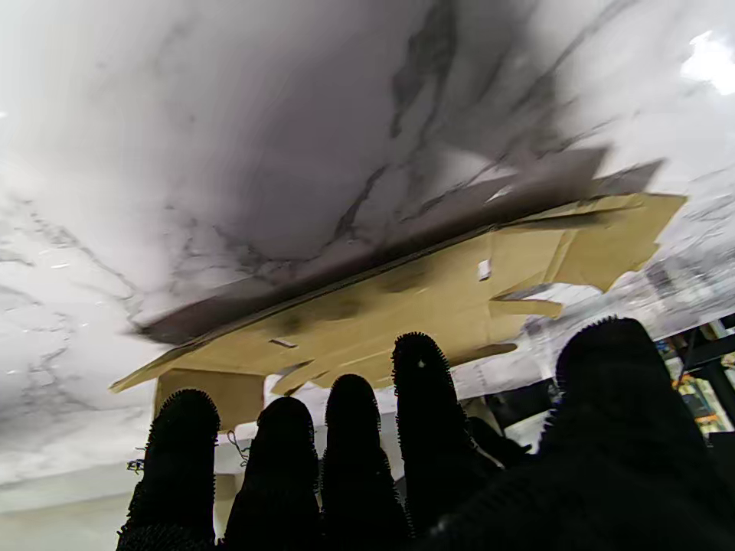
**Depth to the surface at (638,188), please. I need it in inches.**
The depth is 6.5 in.

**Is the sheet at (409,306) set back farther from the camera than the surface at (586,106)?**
yes

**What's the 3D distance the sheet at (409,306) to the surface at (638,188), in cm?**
The distance is about 10.0 cm.

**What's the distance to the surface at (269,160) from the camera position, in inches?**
About 3.8 in from the camera.

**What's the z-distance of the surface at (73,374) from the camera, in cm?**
I'd estimate 18.4 cm.

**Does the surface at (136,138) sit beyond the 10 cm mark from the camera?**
no

